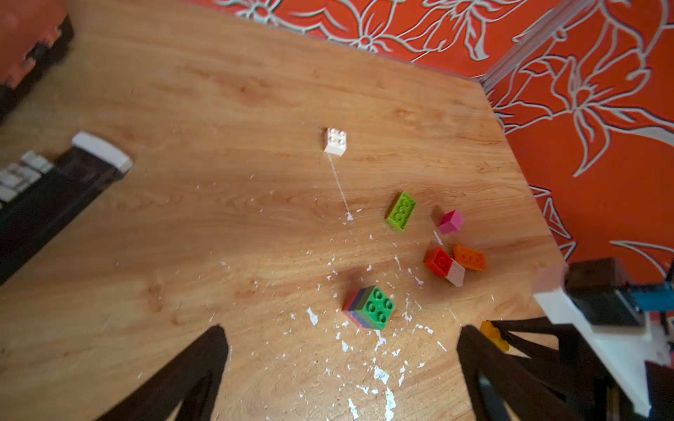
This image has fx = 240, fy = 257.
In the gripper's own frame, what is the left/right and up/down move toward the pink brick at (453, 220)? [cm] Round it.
right: 19 cm and down: 12 cm

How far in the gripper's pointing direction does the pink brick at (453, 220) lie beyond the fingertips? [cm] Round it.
around 29 cm

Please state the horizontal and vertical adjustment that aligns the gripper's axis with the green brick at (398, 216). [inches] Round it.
right: 4 in and down: 4 in

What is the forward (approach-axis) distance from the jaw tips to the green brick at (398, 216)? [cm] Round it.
around 27 cm

